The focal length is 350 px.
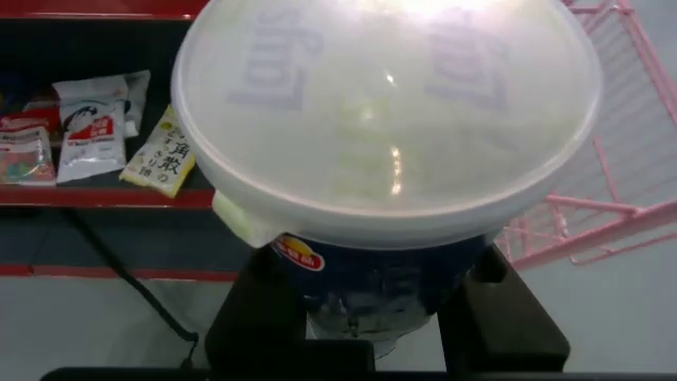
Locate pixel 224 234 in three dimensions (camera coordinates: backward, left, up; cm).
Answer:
(-106.1, 34.1, -12.9)

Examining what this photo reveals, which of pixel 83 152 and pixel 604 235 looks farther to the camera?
pixel 83 152

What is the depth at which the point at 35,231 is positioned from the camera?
108.7 centimetres

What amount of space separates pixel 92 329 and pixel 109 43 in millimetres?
823

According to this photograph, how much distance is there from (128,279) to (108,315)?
133 millimetres

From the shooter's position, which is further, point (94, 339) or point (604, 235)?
point (94, 339)

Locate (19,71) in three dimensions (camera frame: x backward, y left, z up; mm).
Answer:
(-814, 745, 286)

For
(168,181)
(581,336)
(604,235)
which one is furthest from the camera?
(581,336)

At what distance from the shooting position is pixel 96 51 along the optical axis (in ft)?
2.498

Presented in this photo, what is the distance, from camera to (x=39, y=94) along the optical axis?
2.627ft

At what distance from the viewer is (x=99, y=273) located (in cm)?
105.5

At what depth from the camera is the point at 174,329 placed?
1028 millimetres

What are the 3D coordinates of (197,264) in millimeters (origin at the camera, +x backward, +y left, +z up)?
(-1034, 415, -214)

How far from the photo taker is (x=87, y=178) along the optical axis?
0.696m

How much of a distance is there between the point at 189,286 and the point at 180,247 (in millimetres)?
127

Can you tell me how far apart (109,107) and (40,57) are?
0.242 metres

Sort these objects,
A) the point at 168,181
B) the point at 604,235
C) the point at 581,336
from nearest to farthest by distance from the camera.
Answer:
1. the point at 604,235
2. the point at 168,181
3. the point at 581,336

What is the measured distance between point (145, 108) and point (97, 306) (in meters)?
0.677

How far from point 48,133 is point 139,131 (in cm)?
16.9

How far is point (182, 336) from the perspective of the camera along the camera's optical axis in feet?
3.337

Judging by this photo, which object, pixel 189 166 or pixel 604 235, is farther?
pixel 189 166

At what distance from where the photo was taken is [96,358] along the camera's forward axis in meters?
1.004

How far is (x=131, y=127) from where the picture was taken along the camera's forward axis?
0.723m
